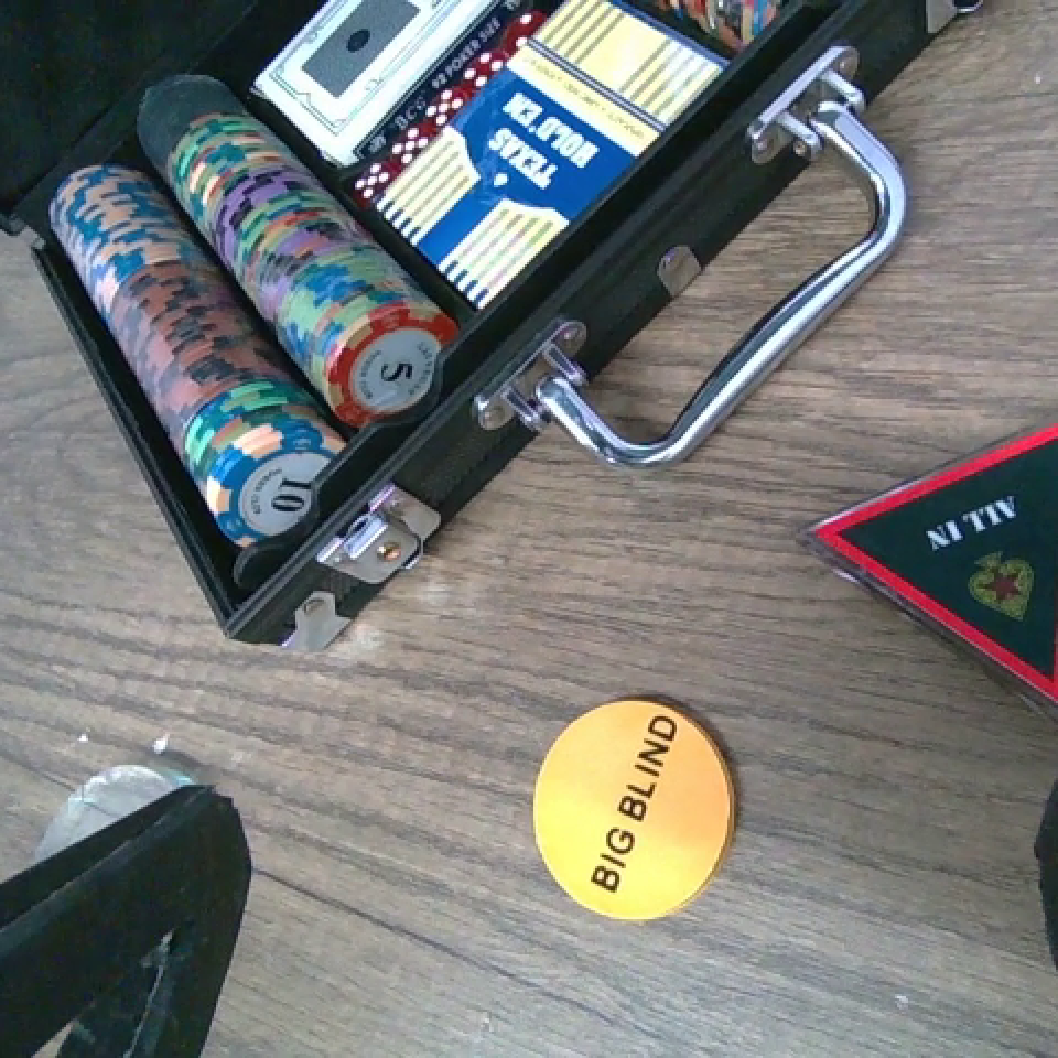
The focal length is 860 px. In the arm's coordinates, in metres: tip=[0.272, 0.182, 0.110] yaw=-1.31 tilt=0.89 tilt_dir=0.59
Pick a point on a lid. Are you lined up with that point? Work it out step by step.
Lid: pixel (25, 78)
Where the gripper would land if it went straight down: (812, 861)
Error right in the picture: about -0.244 m
Error up in the picture: about 0.256 m
Picture right, in the arm's axes = (cos(yaw), sin(yaw)) = (cos(-1.31), sin(-1.31)) = (0.258, -0.966)
Picture up, in the arm's axes = (-sin(yaw), cos(yaw)) = (0.966, 0.258)
Move = error right * picture right + error up * picture up = -0.244 * (0.258, -0.966) + 0.256 * (0.966, 0.258) = (0.184, 0.302) m
New position = tip + move = (0.272, 0.182) + (0.184, 0.302) = (0.456, 0.484) m
Distance to move = sqrt(0.184^2 + 0.302^2) = 0.354 m
Lined up (within 0.02 m)? 0.354 >= 0.02, so no
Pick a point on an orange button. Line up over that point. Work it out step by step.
Orange button: pixel (633, 799)
Where the gripper would land if it went straight down: (812, 861)
Error right in the picture: about -0.039 m
Error up in the picture: about 0.013 m
Picture right, in the arm's axes = (cos(yaw), sin(yaw)) = (cos(-1.31), sin(-1.31)) = (0.258, -0.966)
Picture up, in the arm's axes = (-sin(yaw), cos(yaw)) = (0.966, 0.258)
Move = error right * picture right + error up * picture up = -0.039 * (0.258, -0.966) + 0.013 * (0.966, 0.258) = (0.002, 0.041) m
New position = tip + move = (0.272, 0.182) + (0.002, 0.041) = (0.274, 0.223) m
Distance to move = sqrt(0.002^2 + 0.041^2) = 0.041 m
Lined up before moving (within 0.02 m)? 0.041 >= 0.02, so no
